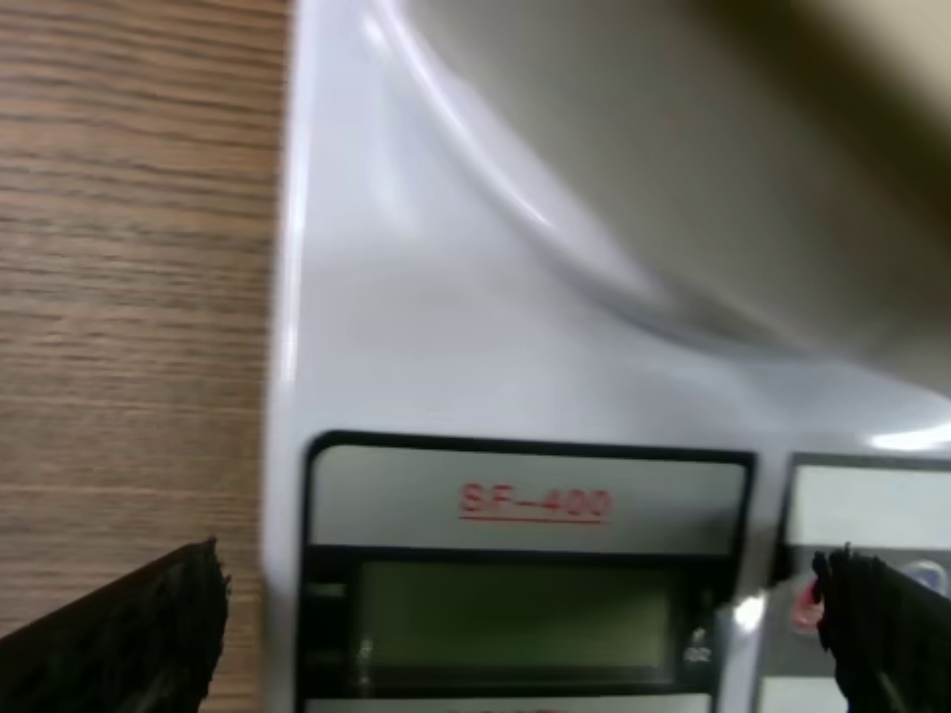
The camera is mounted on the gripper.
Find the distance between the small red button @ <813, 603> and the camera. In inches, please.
4.1 inches

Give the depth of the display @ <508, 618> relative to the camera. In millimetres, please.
98 millimetres

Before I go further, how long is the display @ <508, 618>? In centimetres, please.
4.8 centimetres

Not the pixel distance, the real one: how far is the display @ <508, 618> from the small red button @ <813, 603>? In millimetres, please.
50 millimetres

